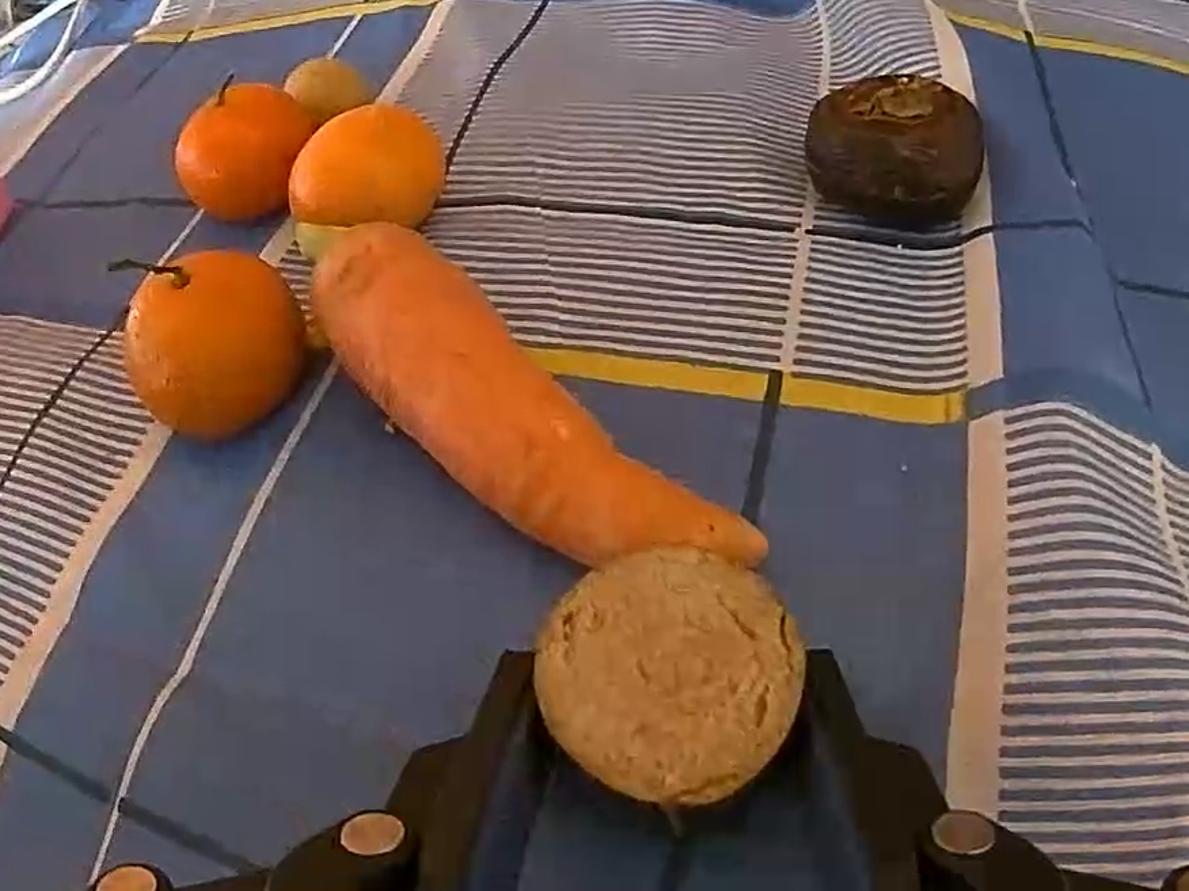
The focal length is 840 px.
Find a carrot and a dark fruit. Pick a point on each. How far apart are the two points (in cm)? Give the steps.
Carrot: pixel (398, 311), depth ≈ 14.4 cm
Dark fruit: pixel (888, 145), depth ≈ 17.0 cm
Difference across the image ≈ 10.6 cm
Depth difference = 17.0 − 14.4 = 2.6 cm
Total distance = √(difference across the image² + depth difference²) = √(10.6² + 2.6²) = 10.9 cm
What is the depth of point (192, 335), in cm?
14.4
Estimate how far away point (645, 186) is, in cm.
19.6
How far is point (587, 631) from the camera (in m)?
0.11
